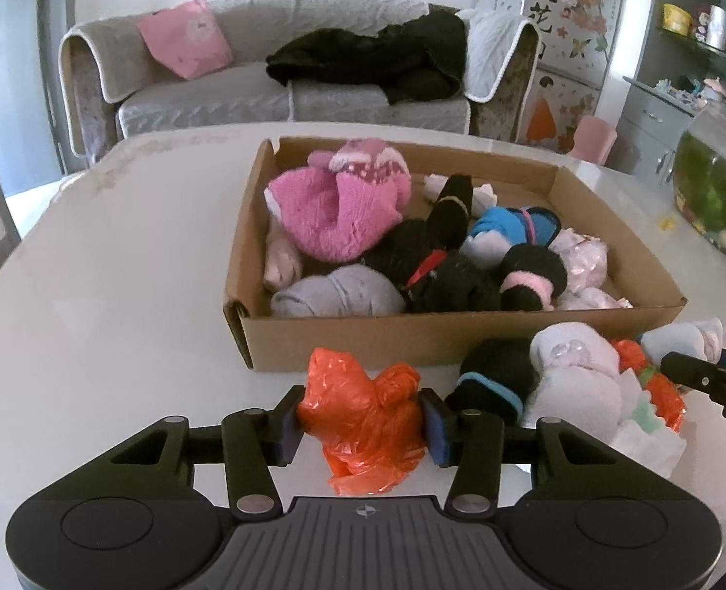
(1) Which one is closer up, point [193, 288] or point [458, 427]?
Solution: point [458, 427]
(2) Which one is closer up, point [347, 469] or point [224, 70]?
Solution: point [347, 469]
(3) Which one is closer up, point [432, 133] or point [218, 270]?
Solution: point [218, 270]
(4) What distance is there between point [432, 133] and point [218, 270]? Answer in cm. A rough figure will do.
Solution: 41
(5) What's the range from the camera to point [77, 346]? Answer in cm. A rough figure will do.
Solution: 19
